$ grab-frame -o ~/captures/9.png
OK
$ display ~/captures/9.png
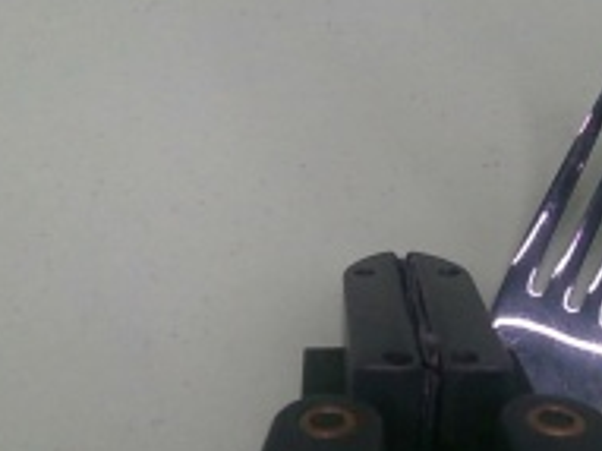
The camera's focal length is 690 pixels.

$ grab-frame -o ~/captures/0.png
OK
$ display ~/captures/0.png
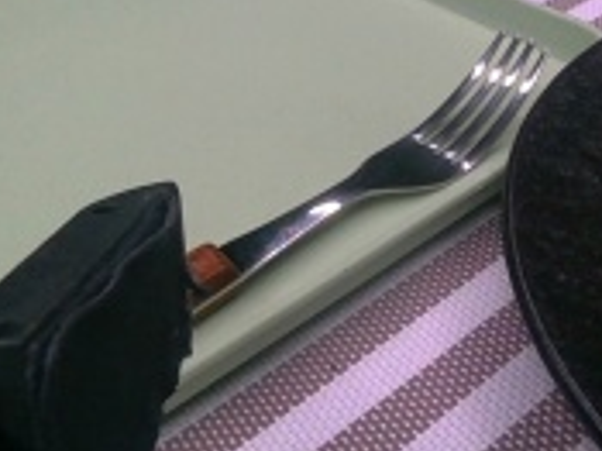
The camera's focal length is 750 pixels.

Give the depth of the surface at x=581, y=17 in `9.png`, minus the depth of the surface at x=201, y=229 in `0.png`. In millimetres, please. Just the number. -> -70
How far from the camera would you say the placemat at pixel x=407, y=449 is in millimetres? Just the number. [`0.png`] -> 147
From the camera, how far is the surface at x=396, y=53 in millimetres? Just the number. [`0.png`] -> 252
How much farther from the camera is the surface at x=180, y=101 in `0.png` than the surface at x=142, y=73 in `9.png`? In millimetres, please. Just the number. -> 102
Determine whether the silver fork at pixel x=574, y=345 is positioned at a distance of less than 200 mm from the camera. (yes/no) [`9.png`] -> Yes.
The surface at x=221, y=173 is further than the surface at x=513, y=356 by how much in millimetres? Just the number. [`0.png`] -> 63
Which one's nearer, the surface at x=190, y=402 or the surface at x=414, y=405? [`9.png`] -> surface at x=414, y=405
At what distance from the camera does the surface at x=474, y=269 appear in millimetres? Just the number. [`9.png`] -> 123
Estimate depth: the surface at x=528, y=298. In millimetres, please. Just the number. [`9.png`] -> 116
